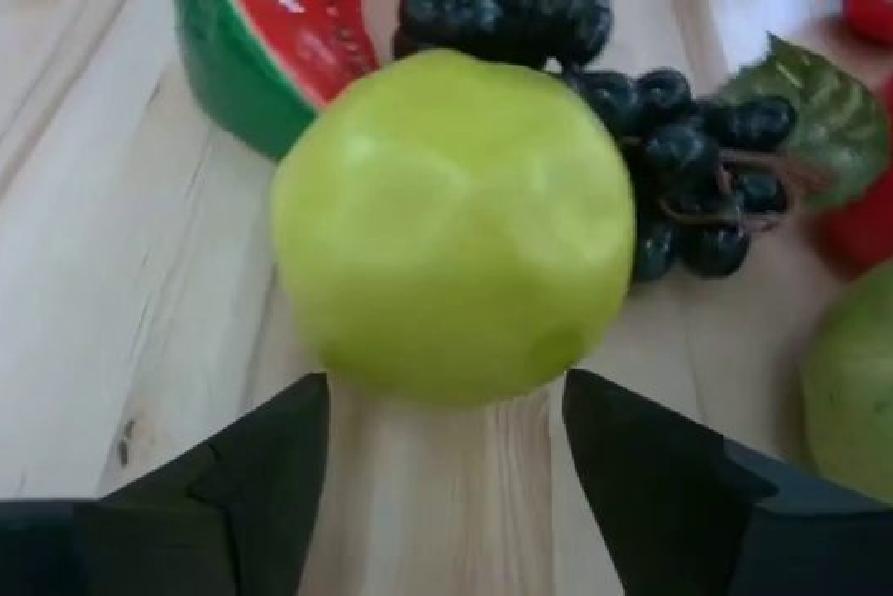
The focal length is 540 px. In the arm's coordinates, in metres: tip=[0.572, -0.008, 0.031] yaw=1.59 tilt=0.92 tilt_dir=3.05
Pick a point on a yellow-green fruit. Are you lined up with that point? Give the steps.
Yellow-green fruit: at (453, 224)
Spot straight below the gripper: (446, 396)
Offset right in the image ~ -0.007 m
Offset up in the image ~ 0.013 m
Image right, in the arm's axes = (cos(yaw), sin(yaw)) = (cos(1.59), sin(1.59)) = (-0.019, 1.000)
Image up, in the arm's axes = (-sin(yaw), cos(yaw)) = (-1.000, -0.019)
Move = offset right * image right + offset up * image up = -0.007 * (-0.019, 1.000) + 0.013 * (-1.000, -0.019) = (-0.013, -0.007) m
Goal = tip + move = (0.572, -0.008) + (-0.013, -0.007) = (0.559, -0.015) m
Distance to move = sqrt((-0.013)**2 + (-0.007)**2) = 0.015 m
Lined up (within 0.02 m)? 0.015 < 0.02, so yes
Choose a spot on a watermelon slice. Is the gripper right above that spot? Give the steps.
Watermelon slice: at (276, 60)
Spot straight below the gripper: (446, 396)
Offset right in the image ~ -0.044 m
Offset up in the image ~ 0.090 m
Image right, in the arm's axes = (cos(yaw), sin(yaw)) = (cos(1.59), sin(1.59)) = (-0.019, 1.000)
Image up, in the arm's axes = (-sin(yaw), cos(yaw)) = (-1.000, -0.019)
Move = offset right * image right + offset up * image up = -0.044 * (-0.019, 1.000) + 0.090 * (-1.000, -0.019) = (-0.089, -0.046) m
Goal = tip + move = (0.572, -0.008) + (-0.089, -0.046) = (0.483, -0.054) m
Distance to move = sqrt((-0.089)**2 + (-0.046)**2) = 0.100 m
Lined up (within 0.02 m)? 0.100 >= 0.02, so no
